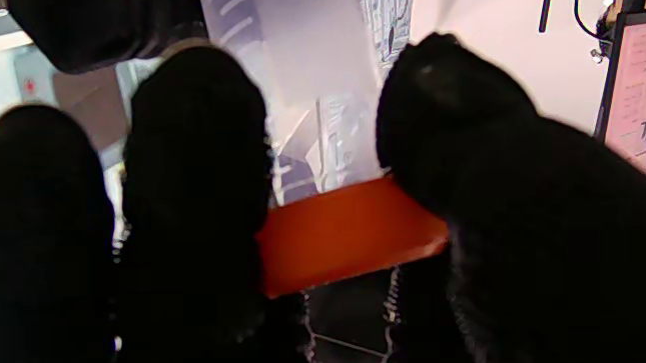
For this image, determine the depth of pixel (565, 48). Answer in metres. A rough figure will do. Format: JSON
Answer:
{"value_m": 3.54}
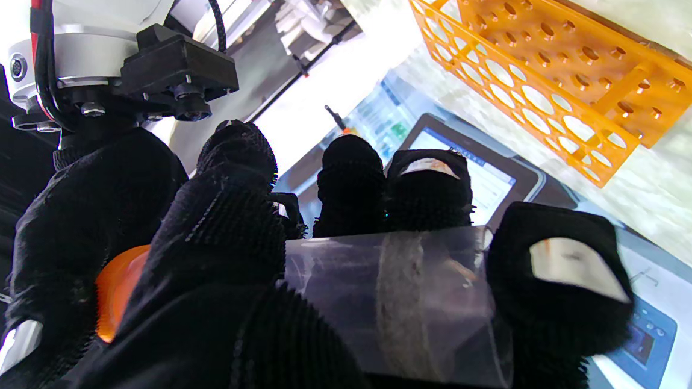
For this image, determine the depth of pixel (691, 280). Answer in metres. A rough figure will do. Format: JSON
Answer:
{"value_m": 0.48}
